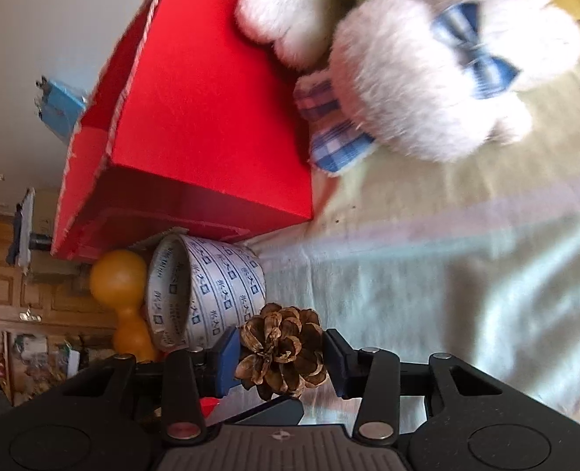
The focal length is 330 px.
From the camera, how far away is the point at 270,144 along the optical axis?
198mm

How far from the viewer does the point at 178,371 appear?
78 mm

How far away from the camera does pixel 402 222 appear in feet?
0.605

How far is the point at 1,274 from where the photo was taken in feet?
5.931

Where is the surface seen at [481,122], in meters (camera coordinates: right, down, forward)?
(0.082, -0.049, 0.117)

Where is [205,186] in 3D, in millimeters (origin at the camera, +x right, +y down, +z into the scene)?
(-43, -25, 162)

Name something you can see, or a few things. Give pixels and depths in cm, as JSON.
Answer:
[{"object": "brown pine cone", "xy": [280, 352], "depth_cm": 13.4}]

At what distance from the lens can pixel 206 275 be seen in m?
0.202

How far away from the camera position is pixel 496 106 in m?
0.116

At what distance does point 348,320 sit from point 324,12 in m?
0.203

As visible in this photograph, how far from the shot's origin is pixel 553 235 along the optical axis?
0.121m

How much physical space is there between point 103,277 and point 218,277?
0.334ft

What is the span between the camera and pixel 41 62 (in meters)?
0.642

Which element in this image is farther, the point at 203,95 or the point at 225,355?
the point at 203,95

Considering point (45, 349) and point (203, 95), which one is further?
point (45, 349)

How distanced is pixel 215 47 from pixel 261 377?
18.5cm

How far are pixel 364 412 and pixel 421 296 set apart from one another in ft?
0.397
